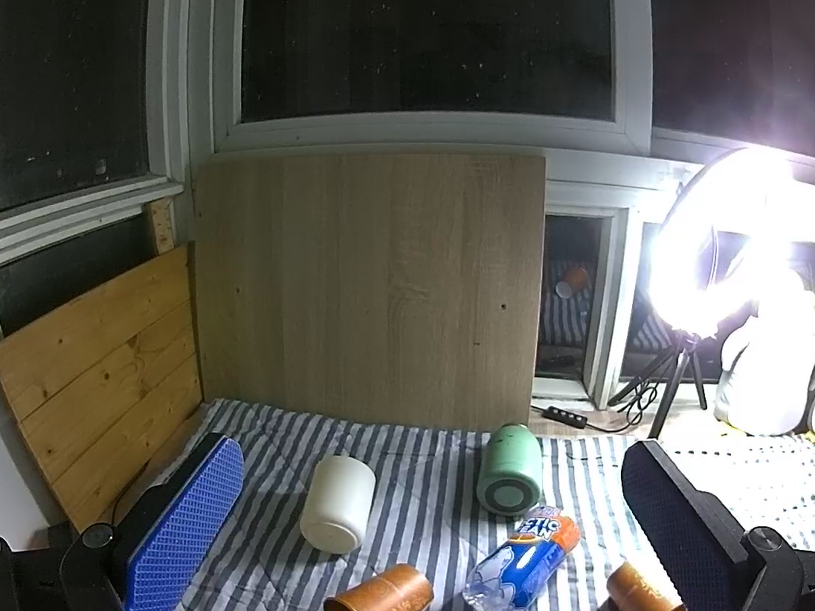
- the green cup located at 509,470, width
Give it in mm.
- Approximately 75 mm
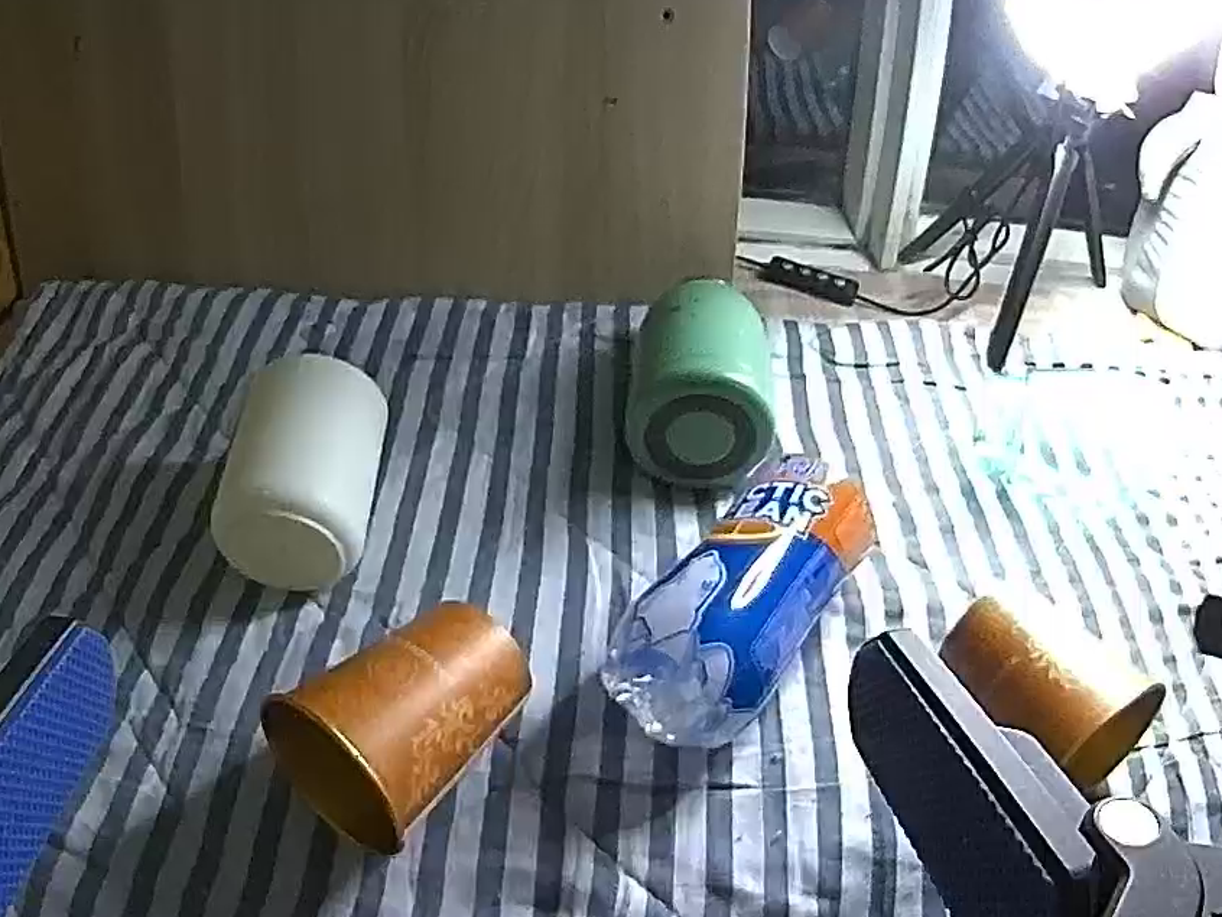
- the white cup located at 299,470, width
Give it in mm.
- Approximately 71 mm
